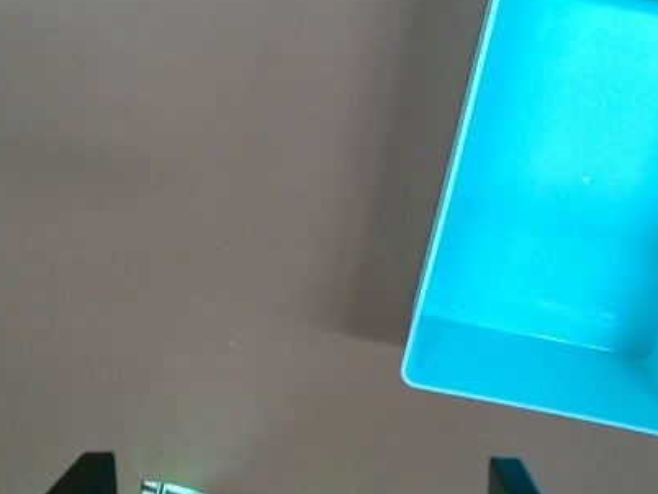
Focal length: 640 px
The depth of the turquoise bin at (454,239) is 54.6cm.
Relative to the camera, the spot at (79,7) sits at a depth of 50.9cm.
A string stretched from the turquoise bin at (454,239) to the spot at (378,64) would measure 16.1cm.
